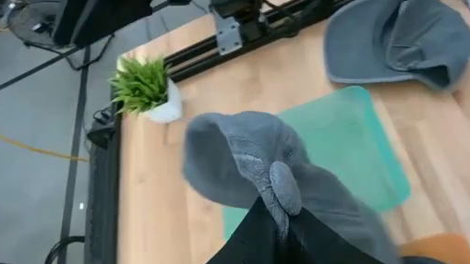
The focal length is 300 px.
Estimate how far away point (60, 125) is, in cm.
227.8
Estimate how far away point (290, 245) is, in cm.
8.3
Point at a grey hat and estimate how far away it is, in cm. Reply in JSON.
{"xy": [400, 38], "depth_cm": 50.2}
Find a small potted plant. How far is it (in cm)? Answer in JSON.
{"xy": [147, 92], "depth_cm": 54.9}
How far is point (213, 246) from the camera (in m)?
0.499
